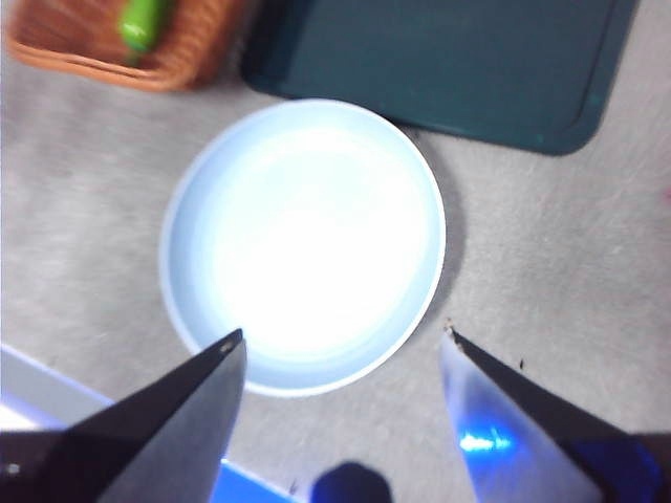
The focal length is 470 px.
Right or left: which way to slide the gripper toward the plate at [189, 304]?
left
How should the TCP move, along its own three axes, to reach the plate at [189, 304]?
left 11.3 centimetres, then down 8.9 centimetres, then forward 20.3 centimetres
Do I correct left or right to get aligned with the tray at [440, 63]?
right
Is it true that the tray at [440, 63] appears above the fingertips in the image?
yes
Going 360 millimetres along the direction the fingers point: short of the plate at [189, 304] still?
no
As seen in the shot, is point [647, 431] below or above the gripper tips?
below
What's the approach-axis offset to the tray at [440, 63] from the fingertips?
~25.2 centimetres
